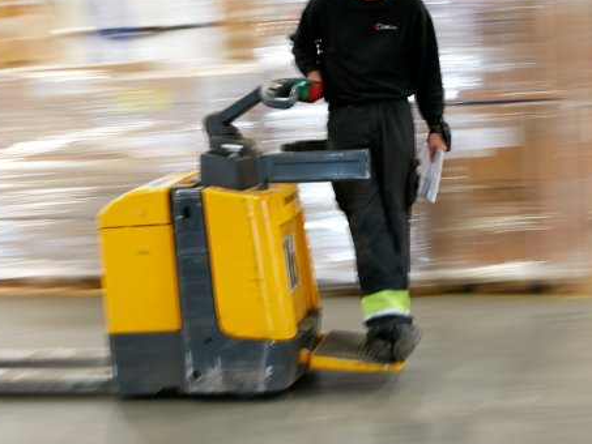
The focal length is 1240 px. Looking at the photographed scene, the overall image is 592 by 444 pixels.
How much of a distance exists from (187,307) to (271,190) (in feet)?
1.70

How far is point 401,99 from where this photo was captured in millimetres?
4551

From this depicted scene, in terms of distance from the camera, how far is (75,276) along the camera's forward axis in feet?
21.4

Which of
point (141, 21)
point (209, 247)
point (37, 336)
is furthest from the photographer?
point (141, 21)

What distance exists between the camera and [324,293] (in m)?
6.11

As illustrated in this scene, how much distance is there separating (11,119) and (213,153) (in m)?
2.53

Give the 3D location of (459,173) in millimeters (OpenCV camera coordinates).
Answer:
(777, -233, 5908)

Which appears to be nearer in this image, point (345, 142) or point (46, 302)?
point (345, 142)

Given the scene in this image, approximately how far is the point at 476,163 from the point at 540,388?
1.70 m

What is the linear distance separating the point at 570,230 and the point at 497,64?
867 millimetres

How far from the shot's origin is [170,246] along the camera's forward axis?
4367 mm

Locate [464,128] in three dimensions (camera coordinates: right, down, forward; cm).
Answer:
(80, -44, 587)

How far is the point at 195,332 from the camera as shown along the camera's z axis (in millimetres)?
4376

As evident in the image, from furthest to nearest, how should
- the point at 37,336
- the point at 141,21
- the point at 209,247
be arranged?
the point at 141,21 > the point at 37,336 > the point at 209,247

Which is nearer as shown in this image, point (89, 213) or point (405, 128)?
point (405, 128)

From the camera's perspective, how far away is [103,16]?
7.68m

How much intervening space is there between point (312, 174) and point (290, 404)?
813 millimetres

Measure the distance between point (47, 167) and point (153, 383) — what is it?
223 cm

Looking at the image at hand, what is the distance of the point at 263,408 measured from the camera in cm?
434

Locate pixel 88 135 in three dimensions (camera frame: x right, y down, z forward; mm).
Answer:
(-1067, -446, 6347)

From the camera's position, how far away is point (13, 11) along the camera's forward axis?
11215 mm

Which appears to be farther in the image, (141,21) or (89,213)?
(141,21)

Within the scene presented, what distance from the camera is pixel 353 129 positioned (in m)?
4.52
